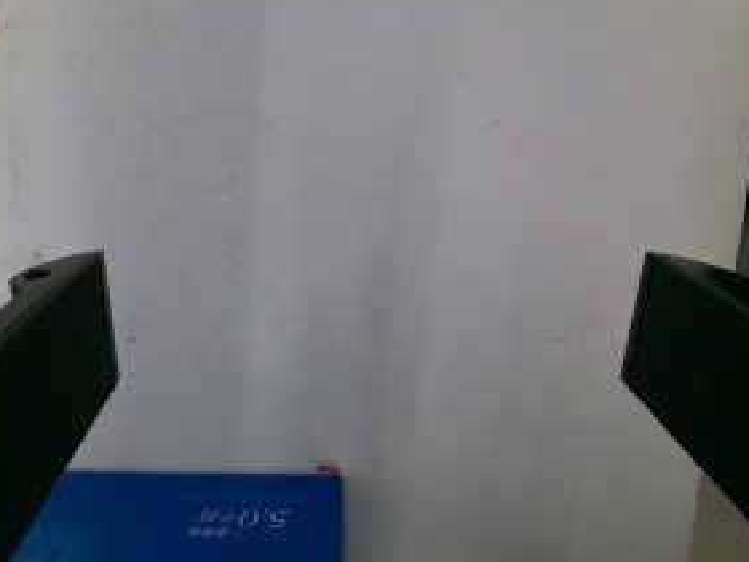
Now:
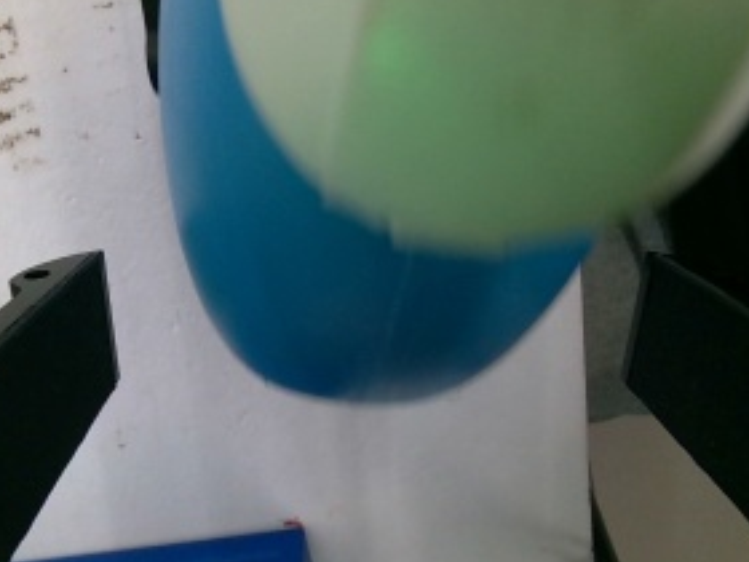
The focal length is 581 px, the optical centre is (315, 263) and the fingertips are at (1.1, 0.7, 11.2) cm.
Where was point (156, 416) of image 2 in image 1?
[182, 305]
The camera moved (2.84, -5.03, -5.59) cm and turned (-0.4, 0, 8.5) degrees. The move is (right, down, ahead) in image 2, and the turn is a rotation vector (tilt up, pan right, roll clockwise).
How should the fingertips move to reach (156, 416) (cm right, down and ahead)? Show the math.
Same point in image 1: (182, 305)
Lens distortion: small
Corrected for the turn = (182, 305) rotated by (0.4, 0, -8.5) degrees = (189, 320)
Parallax in y = 320 - 416 = -96 px
Pixels from centre = 320 - 263 = 57 px
Depth = (focal length · move down - pixels from centre · move ahead) / parallax = (581 · (-5.03) - 57 · (-5.59)) / (-96) = (-2922.43 - (-318.63)) / (-96) = -2603.8 / (-96) = 27.1 cm
Right of the camera = (x - centre x) · depth / focal length = (156 - 315) · 27.1 / 581 = -7.4 cm
Down from the camera = (y - centre y) · depth / focal length = (416 - 263) · 27.1 / 581 = 7.1 cm
From the fingertips = (right, down, depth) - fingertips = (-7.4, 7.1, 27.1) - (1.1, 0.7, 11.2) = (-8.5, 6.4, 15.9) cm
Between the fingers? no
